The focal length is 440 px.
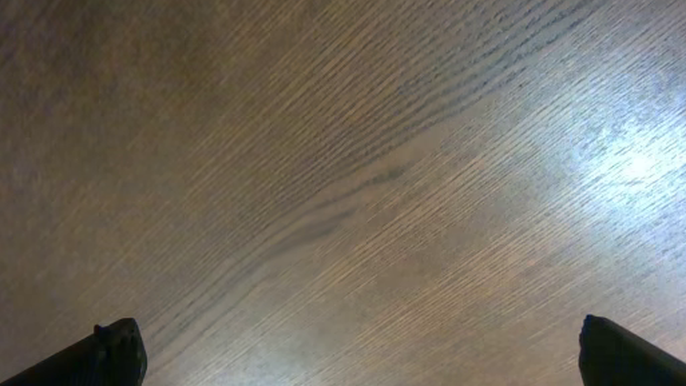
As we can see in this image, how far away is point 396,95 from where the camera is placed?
0.213 m

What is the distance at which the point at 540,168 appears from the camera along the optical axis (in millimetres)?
228

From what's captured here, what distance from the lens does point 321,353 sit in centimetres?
28.4

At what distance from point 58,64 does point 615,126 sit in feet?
0.913

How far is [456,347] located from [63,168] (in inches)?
10.02

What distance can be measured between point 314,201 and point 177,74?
94 mm

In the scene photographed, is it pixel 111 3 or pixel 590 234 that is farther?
pixel 590 234

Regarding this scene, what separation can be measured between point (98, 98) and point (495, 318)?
0.842 feet

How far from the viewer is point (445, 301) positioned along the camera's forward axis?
265 millimetres

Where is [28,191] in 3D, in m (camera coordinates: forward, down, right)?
(0.238, -0.001, -0.171)

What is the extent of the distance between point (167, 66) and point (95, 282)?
142mm

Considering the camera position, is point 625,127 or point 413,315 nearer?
point 625,127

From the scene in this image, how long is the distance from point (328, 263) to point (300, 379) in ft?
0.313

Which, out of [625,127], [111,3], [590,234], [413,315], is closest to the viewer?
[111,3]

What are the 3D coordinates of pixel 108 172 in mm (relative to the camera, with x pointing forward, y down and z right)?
(232, -11, -124)

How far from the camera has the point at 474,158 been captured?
22.6 centimetres

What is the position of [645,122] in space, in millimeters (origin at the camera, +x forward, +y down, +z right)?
(216, -36, 155)

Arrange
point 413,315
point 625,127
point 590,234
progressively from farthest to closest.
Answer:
point 413,315 > point 590,234 > point 625,127

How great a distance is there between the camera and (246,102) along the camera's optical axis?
215 millimetres

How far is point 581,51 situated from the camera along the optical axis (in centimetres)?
20.2

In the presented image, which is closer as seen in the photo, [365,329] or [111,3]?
[111,3]

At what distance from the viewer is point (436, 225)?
24.3 centimetres

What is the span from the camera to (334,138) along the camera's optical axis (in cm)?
22.2
